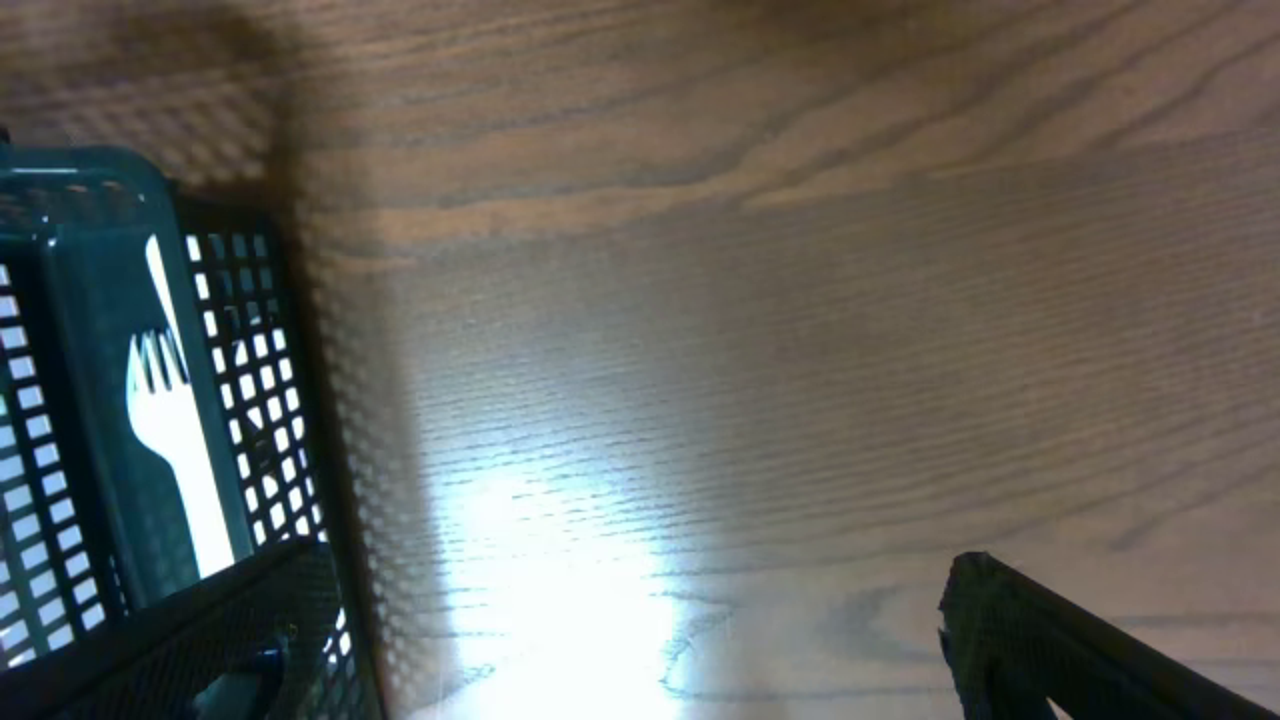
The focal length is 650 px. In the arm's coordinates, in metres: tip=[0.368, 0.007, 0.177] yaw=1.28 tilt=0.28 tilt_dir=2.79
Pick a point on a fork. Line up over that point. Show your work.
Fork: at (157, 381)
Going straight down, the gripper lands at: (629, 373)
Error right in the picture ≈ -0.198 m
Error up in the picture ≈ -0.003 m
Picture right, in the arm's axes = (cos(yaw), sin(yaw)) = (cos(1.28), sin(1.28)) = (0.287, 0.958)
Picture up, in the arm's axes = (-sin(yaw), cos(yaw)) = (-0.958, 0.287)
Move = error right × picture right + error up × picture up = -0.198 × (0.287, 0.958) + (-0.003) × (-0.958, 0.287) = (-0.054, -0.191) m
New position = tip + move = (0.368, 0.007) + (-0.054, -0.191) = (0.314, -0.184) m
Length of the move = √((-0.054)² + (-0.191)²) = 0.198 m
Lined up already (within 0.02 m)? 0.198 ≥ 0.02, so no
